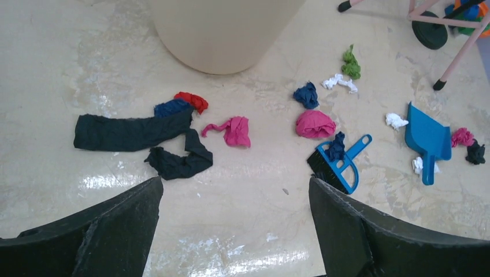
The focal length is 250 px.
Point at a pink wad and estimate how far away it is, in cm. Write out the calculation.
Pixel: (315, 124)
Opposite edges: (296, 124), (335, 124)
Span in pixels = 335 - 296 = 39 px
True span ≈ 7.0 cm
Depth = focal length · true span / span in pixels = 250 · 7.0 / 39 = 44.9 cm
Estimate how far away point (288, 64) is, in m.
0.490
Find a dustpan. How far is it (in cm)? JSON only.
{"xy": [427, 135], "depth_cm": 56.0}
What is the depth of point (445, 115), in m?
0.602
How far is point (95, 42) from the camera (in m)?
0.385
